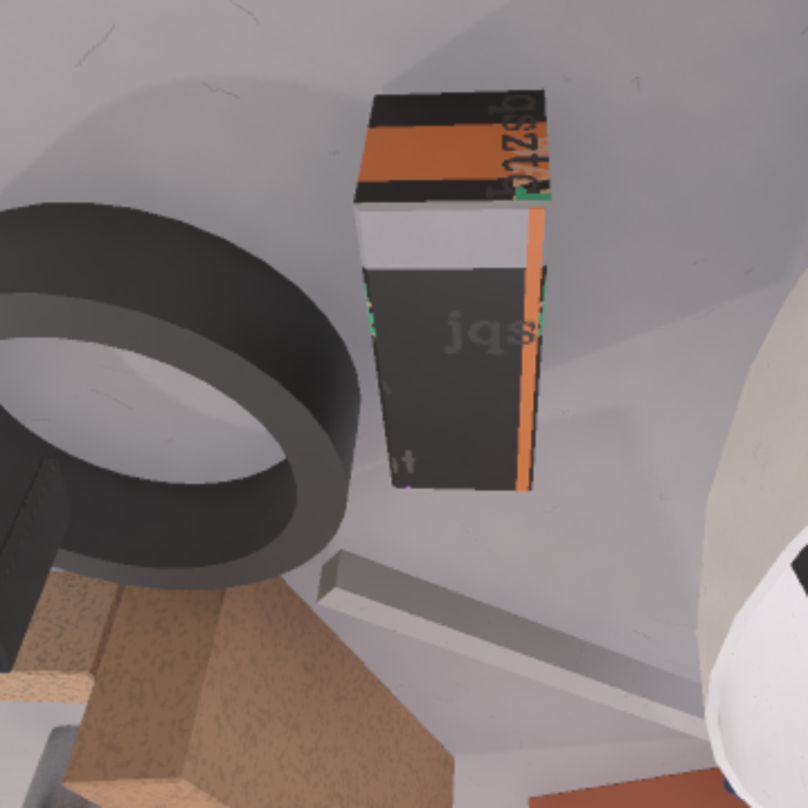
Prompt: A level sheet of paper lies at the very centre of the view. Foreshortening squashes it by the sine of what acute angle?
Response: Roughly 40°

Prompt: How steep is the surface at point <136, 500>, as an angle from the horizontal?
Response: Roughly 90°

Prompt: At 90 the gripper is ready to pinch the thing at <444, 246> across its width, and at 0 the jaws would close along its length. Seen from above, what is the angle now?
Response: Roughly 83°

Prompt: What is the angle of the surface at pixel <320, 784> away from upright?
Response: Roughly 0°

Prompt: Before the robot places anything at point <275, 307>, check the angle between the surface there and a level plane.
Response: Roughly 90°

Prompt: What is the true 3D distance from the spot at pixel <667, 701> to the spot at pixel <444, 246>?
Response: Roughly 20.1 cm

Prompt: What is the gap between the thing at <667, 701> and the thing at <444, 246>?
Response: Roughly 7.3 cm

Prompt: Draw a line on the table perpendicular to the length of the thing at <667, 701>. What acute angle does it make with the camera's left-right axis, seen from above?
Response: Roughly 63°

